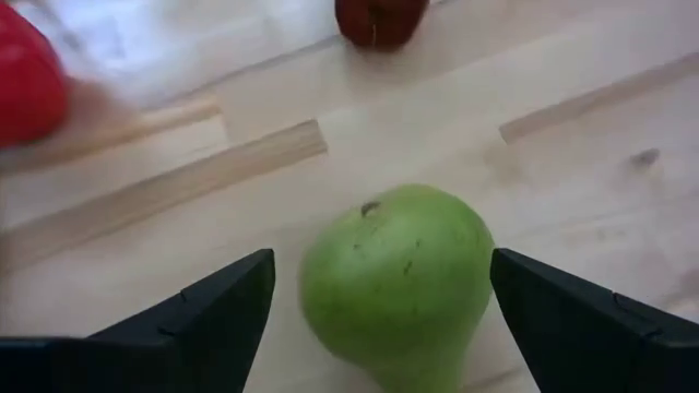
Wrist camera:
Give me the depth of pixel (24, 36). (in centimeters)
Pixel (24, 36) sits about 18.5 centimeters away.
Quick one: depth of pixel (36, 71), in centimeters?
Somewhere near 18.8 centimeters.
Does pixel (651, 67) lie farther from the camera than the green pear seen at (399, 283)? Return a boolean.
True
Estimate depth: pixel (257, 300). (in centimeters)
I'd estimate 9.1 centimeters.
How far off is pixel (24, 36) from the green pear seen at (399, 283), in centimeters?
Close to 23.0 centimeters.
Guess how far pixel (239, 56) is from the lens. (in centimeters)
Depth: 22.3 centimeters.
